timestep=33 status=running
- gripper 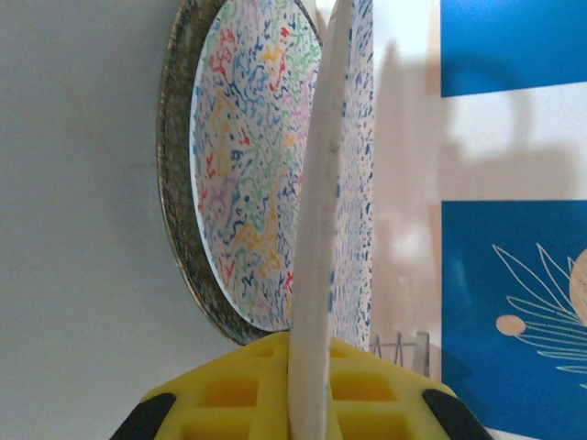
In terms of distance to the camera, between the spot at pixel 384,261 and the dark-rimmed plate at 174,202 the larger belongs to the spot at pixel 384,261.
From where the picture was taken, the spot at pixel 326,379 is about 67 millimetres away.
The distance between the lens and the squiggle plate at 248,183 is 221 millimetres.
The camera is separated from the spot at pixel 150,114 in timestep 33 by 175 millimetres.
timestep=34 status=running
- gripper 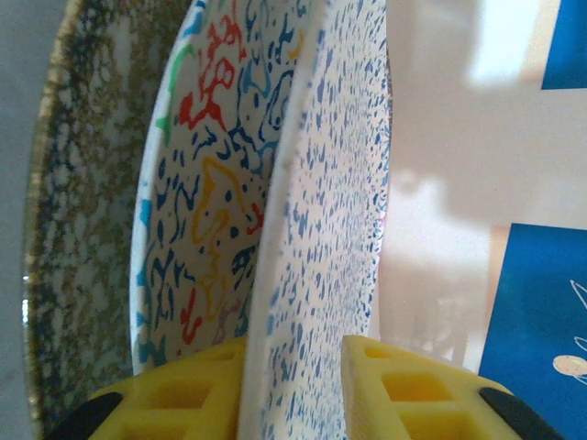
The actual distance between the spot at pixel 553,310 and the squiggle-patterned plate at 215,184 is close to 414 millimetres.
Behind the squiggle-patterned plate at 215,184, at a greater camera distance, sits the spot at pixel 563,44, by 151 millimetres.
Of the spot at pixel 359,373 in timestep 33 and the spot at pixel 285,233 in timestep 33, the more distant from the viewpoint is the spot at pixel 285,233 in timestep 33.
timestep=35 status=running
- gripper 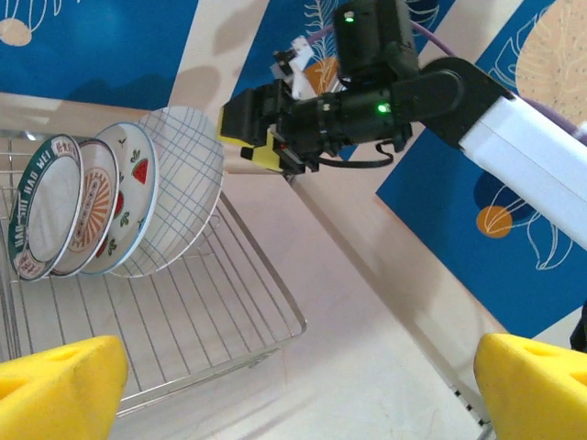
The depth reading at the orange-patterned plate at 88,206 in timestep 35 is 416 millimetres.
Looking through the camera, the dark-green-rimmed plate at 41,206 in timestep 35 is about 459 millimetres away.
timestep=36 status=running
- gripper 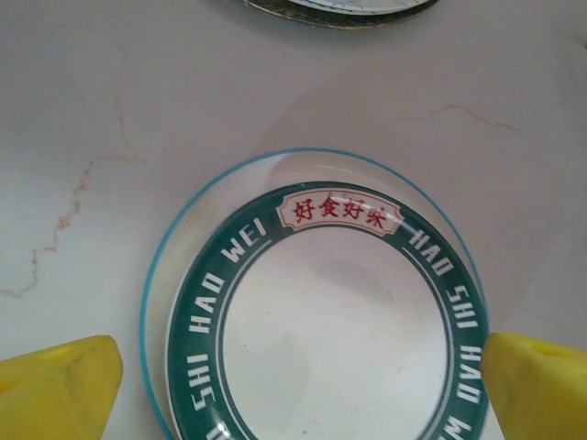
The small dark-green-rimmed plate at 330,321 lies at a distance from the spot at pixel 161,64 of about 205 millimetres.
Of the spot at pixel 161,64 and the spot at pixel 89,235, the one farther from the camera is the spot at pixel 161,64.
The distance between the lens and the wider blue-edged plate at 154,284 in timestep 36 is 204 millimetres.
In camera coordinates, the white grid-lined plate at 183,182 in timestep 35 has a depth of 480 millimetres.
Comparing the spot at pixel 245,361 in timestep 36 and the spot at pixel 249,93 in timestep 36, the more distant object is the spot at pixel 249,93 in timestep 36.
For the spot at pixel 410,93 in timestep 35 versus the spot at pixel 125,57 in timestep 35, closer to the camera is the spot at pixel 410,93 in timestep 35.
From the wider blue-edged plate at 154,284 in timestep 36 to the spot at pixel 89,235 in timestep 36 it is 48 millimetres.
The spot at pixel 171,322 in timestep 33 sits 192 millimetres from the camera.
